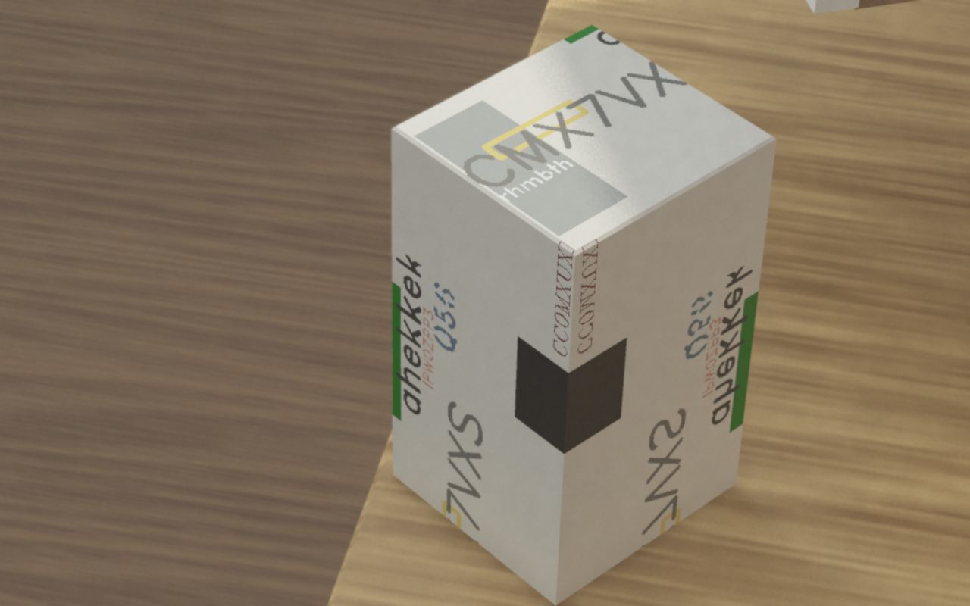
distance from the box at pixel x=574, y=305 to the point at x=574, y=261? -> About 1.4 cm apart.
please estimate depth for the box at pixel x=574, y=305 -> Maybe 63.2 cm.
The point at x=839, y=442 nearer to the lens than the point at x=65, y=200? -> Yes.
The point at x=380, y=401 is how far from the camera? -> Estimated at 186.1 cm.
distance camera the point at x=623, y=488 -> It's about 69.5 cm away.
Quick check: how far is the point at x=65, y=200 from the point at x=623, y=488? -> Somewhere around 139.1 cm.
